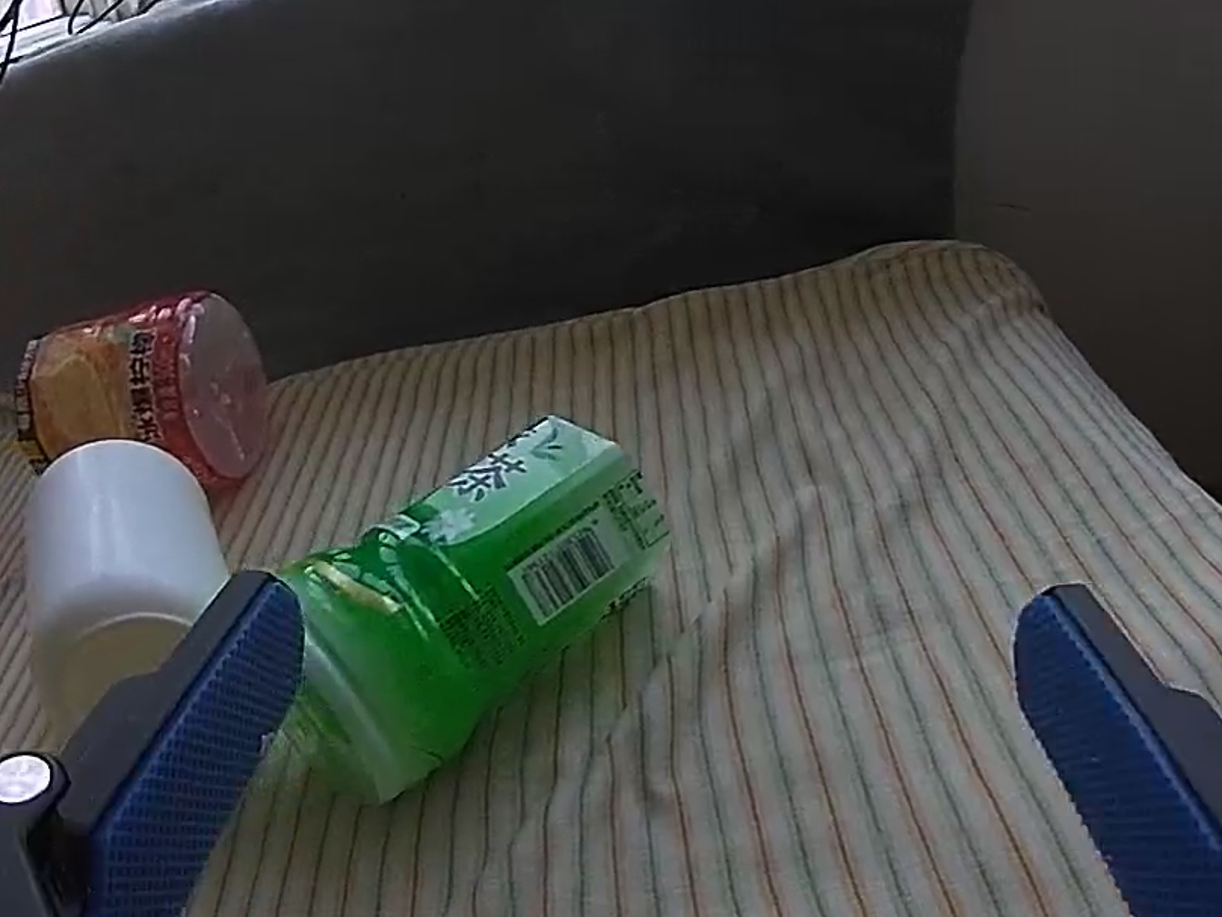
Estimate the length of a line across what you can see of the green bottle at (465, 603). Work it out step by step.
Physical size ≈ 5.4 cm
Edges: (405, 509), (518, 685)
Apparent size = √((518 − 405)² + (685 − 509)²) = 209 px
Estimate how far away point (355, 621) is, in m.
0.200
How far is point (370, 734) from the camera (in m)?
0.192
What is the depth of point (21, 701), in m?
0.256
